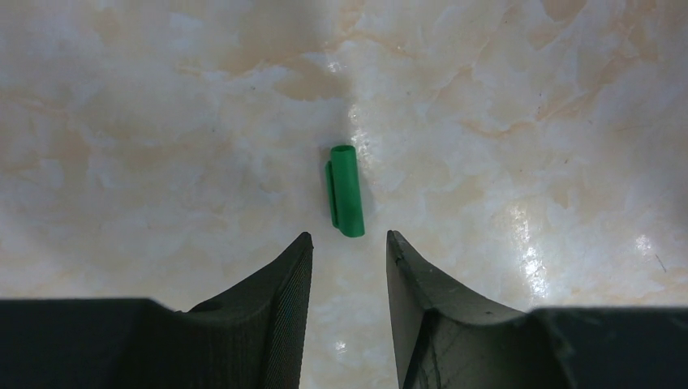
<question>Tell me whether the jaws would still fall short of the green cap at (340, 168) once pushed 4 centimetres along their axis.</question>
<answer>no</answer>
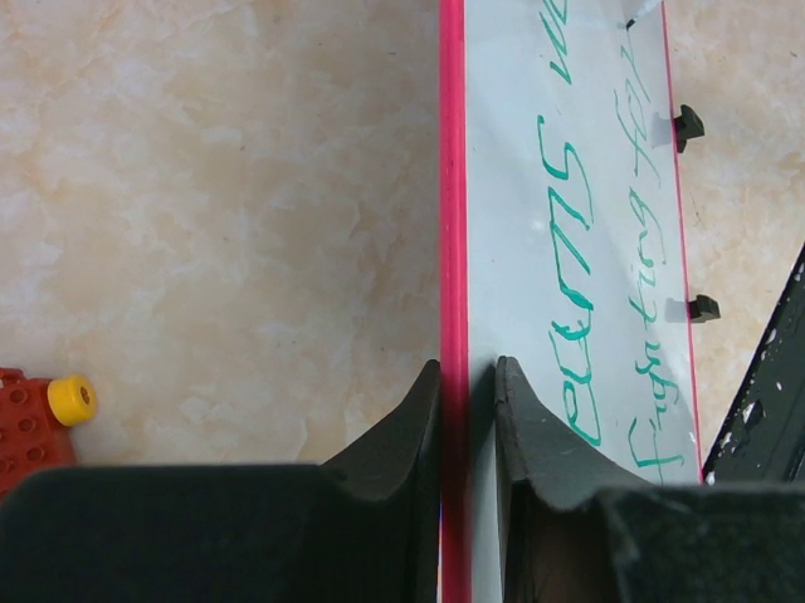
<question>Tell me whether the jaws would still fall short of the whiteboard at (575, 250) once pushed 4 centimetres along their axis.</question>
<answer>yes</answer>
